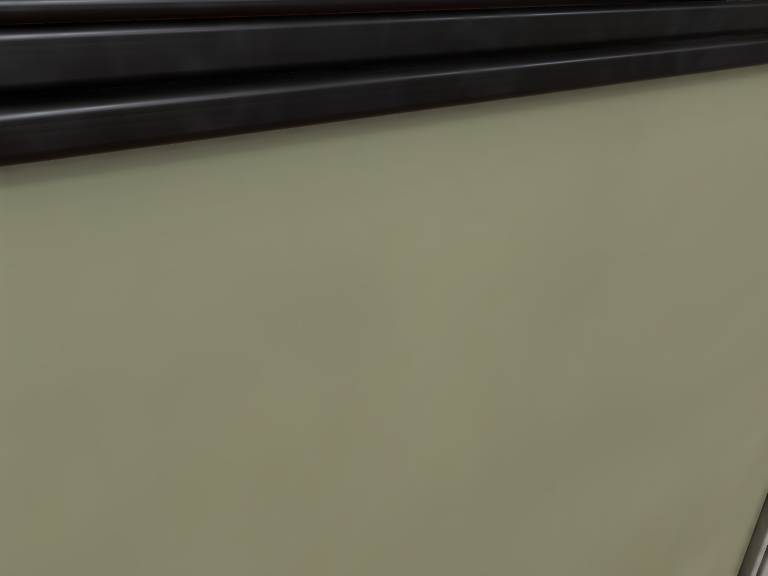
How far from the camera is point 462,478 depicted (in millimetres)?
410

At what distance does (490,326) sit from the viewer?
0.370m

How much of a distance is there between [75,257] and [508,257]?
0.686 feet

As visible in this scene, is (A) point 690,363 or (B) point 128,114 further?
(A) point 690,363

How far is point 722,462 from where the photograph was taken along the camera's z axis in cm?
67.3

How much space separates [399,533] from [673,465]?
31.6cm

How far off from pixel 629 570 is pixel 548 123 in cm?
46.8

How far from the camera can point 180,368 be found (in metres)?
0.265

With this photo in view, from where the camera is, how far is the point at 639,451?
1.794ft

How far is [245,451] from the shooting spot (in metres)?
0.300

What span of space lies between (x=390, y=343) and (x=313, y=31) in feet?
0.500

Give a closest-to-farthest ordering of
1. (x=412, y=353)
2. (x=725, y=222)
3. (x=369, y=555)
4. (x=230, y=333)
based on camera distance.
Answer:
(x=230, y=333)
(x=412, y=353)
(x=369, y=555)
(x=725, y=222)

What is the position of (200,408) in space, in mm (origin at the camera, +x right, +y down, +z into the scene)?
(-72, 47, 277)

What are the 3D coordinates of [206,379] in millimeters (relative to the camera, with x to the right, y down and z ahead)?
(-69, 36, 274)

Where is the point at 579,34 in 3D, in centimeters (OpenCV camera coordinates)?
(8.3, -10.7, 29.8)

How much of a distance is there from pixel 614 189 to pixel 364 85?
0.206 meters

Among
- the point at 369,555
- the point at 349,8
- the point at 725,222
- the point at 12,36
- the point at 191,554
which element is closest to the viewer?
the point at 12,36

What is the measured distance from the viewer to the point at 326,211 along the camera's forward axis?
0.278 m

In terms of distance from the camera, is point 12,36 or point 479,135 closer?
point 12,36

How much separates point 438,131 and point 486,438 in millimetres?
194

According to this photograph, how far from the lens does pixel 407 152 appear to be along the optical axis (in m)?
0.291

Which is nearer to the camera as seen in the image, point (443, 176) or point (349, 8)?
point (349, 8)

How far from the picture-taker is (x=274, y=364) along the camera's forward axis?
0.292 metres
